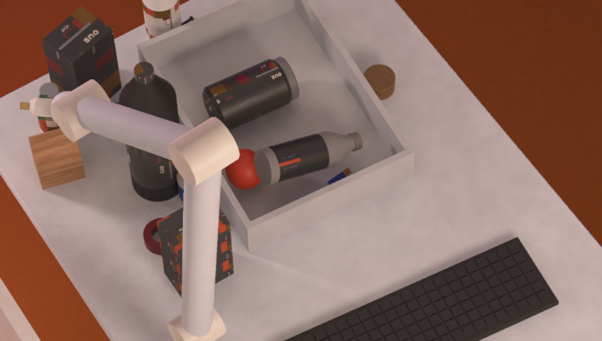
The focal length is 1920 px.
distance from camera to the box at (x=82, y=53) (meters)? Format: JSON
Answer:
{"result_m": 3.06}
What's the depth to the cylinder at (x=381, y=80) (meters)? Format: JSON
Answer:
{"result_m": 3.19}
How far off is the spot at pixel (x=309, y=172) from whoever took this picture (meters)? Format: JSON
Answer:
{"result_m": 3.07}
